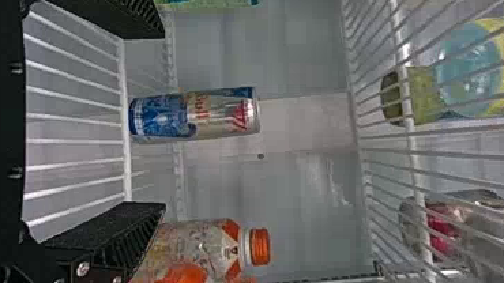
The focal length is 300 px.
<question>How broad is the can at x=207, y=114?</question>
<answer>Close to 5.0 centimetres.</answer>
